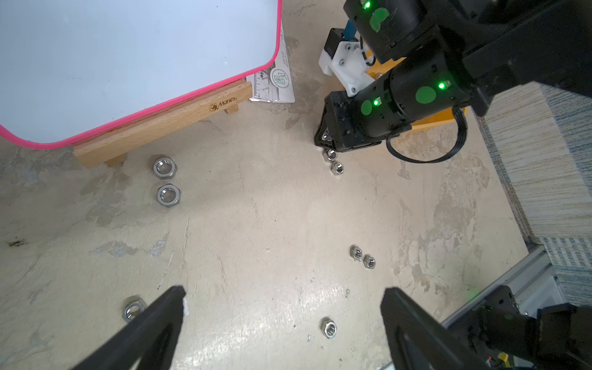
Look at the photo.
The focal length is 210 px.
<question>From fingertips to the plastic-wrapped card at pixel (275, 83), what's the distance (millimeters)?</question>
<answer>302</answer>
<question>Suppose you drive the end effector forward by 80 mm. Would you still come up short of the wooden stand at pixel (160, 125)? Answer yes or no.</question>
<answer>Yes</answer>
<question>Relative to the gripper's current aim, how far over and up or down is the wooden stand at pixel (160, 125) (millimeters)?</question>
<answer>left 130, up 39</answer>
